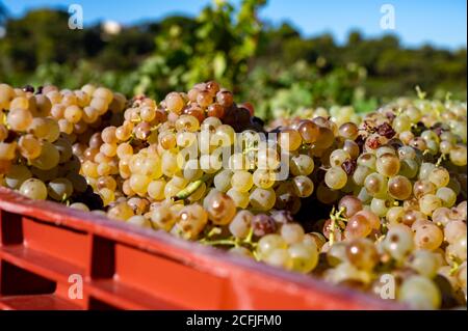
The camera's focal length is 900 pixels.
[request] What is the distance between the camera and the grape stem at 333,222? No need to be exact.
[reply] around 15 inches
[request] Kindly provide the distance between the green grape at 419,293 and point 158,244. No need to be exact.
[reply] around 4 inches
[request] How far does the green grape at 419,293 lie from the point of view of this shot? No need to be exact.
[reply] around 12 inches
